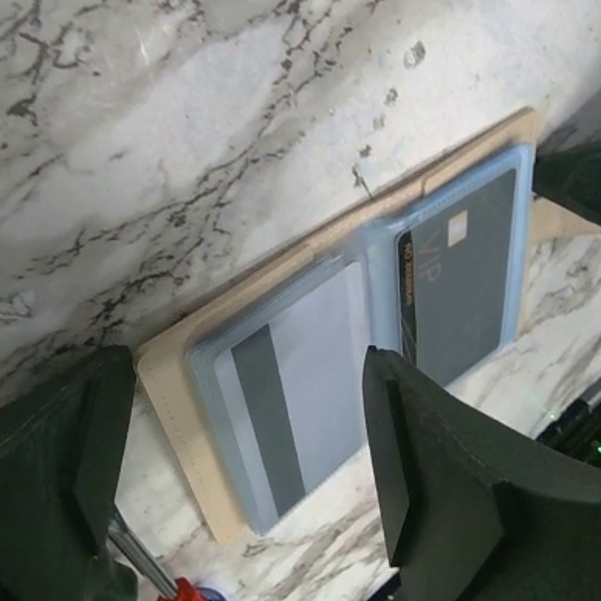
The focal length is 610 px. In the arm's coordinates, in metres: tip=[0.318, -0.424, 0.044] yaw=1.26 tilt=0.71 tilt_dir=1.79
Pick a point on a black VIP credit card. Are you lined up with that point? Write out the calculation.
Black VIP credit card: pixel (453, 257)
Spot straight below the gripper: (210, 328)
Gap right in the image ≈ 0.091 m
Gap up in the image ≈ -0.005 m (measured parallel to the ground, though from here the point appears above the landing spot)
Image right, in the arm's axes = (cos(yaw), sin(yaw)) = (cos(1.26), sin(1.26)) = (0.306, 0.952)
Image up, in the arm's axes = (-sin(yaw), cos(yaw)) = (-0.952, 0.306)
Move = gap right × image right + gap up × image up = 0.091 × (0.306, 0.952) + (-0.005) × (-0.952, 0.306) = (0.033, 0.085) m
New position = tip + move = (0.318, -0.424) + (0.033, 0.085) = (0.351, -0.339) m
Length of the move = √(0.033² + 0.085²) = 0.091 m
Lined up (within 0.02 m)? 0.091 ≥ 0.02, so no
